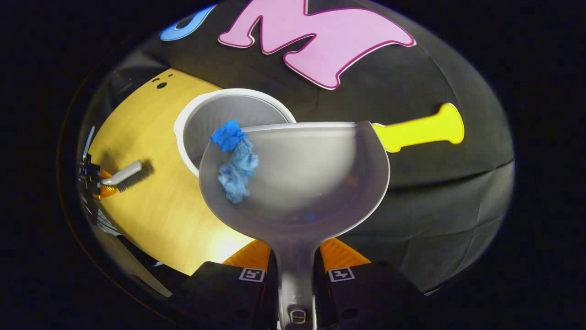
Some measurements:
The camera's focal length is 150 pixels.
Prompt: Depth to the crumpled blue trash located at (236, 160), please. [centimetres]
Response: I'd say 16.7 cm.

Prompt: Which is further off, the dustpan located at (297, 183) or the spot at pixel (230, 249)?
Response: Looks like the spot at pixel (230, 249).

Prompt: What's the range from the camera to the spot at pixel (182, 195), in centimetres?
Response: Roughly 35.9 cm from the viewpoint.

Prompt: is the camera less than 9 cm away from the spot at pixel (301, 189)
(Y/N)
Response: N

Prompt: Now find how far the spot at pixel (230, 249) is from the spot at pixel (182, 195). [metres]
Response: They're about 0.237 m apart.

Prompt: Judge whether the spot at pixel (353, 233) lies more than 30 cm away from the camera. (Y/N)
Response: Y

